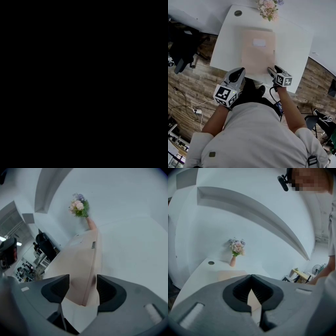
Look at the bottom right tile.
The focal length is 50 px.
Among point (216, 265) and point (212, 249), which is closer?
point (216, 265)

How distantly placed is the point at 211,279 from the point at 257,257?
593mm

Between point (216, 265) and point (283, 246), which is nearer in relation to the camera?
point (216, 265)

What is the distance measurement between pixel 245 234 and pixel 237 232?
0.331ft

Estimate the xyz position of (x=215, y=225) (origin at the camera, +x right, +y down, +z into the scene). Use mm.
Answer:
(-395, -282, 424)

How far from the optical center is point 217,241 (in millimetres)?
483

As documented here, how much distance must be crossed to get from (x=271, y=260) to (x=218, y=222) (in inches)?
37.68

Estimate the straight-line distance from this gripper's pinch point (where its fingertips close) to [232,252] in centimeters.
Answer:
39.3

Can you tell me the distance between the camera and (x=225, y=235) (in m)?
0.492

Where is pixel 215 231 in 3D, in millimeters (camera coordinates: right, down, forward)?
(-395, -220, 445)

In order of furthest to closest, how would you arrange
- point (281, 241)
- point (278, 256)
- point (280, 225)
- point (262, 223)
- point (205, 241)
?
point (278, 256) > point (281, 241) > point (280, 225) > point (262, 223) > point (205, 241)

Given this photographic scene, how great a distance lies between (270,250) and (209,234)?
0.857 m

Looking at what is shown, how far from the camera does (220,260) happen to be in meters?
0.558

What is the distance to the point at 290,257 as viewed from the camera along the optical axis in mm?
1079

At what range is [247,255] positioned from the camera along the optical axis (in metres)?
0.657

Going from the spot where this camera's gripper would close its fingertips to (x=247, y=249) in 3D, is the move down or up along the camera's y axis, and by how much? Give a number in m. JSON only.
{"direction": "up", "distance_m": 0.079}

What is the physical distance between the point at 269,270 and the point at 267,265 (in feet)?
0.632

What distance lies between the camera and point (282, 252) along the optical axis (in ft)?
2.919

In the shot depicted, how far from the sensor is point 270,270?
0.927 metres

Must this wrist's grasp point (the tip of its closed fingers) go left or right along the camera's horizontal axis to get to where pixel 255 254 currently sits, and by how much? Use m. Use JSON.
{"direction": "right", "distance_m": 0.042}

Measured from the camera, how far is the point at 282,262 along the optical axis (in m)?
1.005

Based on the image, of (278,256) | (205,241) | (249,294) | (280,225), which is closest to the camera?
(249,294)

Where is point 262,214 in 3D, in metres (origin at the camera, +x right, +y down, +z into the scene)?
(0.139, -0.490, 0.540)

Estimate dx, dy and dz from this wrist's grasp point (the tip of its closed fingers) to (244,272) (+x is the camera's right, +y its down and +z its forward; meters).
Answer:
(-0.090, 0.176, 0.402)

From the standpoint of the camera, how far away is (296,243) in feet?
3.292

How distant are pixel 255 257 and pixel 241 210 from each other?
2.073 ft

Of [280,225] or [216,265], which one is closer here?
[216,265]
